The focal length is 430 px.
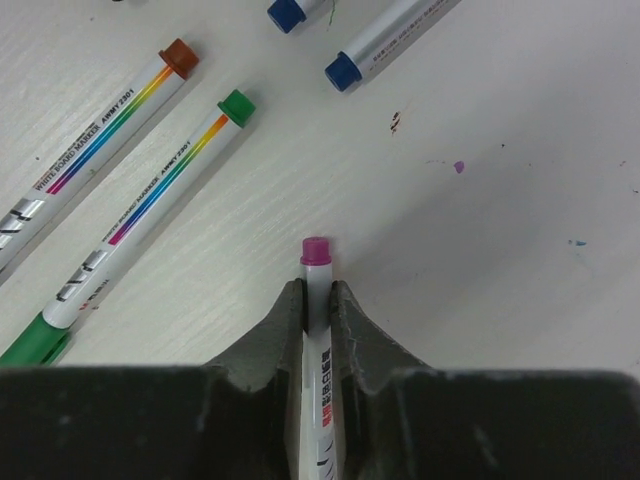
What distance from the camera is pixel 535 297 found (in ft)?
0.51

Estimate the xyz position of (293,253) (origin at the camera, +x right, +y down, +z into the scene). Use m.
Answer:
(-0.009, 0.005, 0.149)

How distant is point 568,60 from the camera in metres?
0.14

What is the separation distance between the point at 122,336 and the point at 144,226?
0.04 m

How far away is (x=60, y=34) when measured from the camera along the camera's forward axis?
13.1 centimetres

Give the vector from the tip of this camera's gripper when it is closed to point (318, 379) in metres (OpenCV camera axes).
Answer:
(0.000, 0.032, 0.004)

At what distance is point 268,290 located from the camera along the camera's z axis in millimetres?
152

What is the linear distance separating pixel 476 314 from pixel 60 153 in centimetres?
15.2

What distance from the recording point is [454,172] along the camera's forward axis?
144 millimetres

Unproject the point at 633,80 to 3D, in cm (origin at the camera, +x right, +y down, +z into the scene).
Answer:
(10.2, -5.2, 13.9)

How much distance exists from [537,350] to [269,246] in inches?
4.20

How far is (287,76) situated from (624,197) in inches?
4.79

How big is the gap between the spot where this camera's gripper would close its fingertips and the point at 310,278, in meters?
0.009

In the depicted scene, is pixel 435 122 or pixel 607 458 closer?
pixel 607 458

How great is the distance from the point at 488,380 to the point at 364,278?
0.388ft

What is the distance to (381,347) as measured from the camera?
0.09 m

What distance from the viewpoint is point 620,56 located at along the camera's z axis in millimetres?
137

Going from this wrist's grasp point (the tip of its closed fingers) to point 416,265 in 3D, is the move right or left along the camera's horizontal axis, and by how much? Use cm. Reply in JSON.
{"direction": "right", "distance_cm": 3.5}

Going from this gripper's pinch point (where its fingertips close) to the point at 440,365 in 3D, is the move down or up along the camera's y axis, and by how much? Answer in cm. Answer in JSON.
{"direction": "down", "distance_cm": 3.0}

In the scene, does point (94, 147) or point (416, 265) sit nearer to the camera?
point (94, 147)

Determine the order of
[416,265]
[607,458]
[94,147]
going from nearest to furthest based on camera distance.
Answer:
[607,458] < [94,147] < [416,265]

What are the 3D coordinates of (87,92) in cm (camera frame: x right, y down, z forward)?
(-7.3, -4.6, 13.5)

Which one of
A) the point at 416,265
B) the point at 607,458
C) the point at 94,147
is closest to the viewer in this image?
the point at 607,458

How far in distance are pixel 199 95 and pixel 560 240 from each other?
132mm

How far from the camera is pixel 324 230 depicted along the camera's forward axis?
0.485 ft

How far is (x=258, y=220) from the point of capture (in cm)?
14.6

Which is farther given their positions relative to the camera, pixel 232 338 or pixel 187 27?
pixel 232 338
